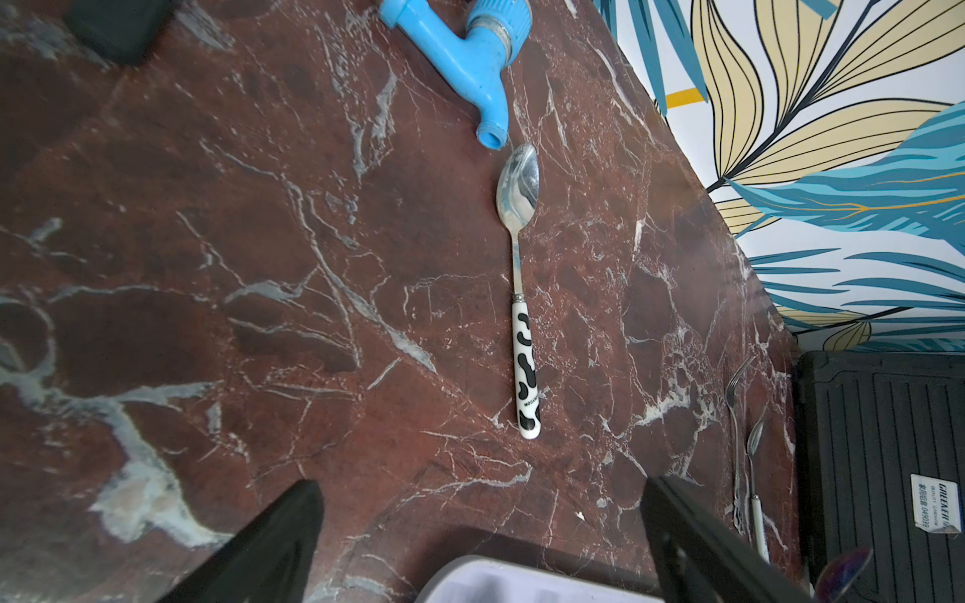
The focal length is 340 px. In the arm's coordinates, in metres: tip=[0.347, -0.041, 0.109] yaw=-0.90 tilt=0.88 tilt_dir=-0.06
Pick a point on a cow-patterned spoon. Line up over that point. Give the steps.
Cow-patterned spoon: at (525, 364)
Spot straight below the gripper: (363, 433)
Offset right in the image ≈ 0.098 m
Offset up in the image ≈ 0.029 m
Image right, in the arm's axes = (cos(yaw), sin(yaw)) = (cos(-0.90), sin(-0.90)) = (0.622, -0.783)
Image up, in the arm's axes = (-sin(yaw), cos(yaw)) = (0.783, 0.622)
Move = offset right × image right + offset up × image up = 0.098 × (0.622, -0.783) + 0.029 × (0.783, 0.622) = (0.084, -0.059) m
New position = tip + move = (0.347, -0.041) + (0.084, -0.059) = (0.431, -0.100) m
Length of the move = √(0.084² + (-0.059)²) = 0.103 m
Lined up before moving (within 0.02 m)? 0.103 ≥ 0.02, so no
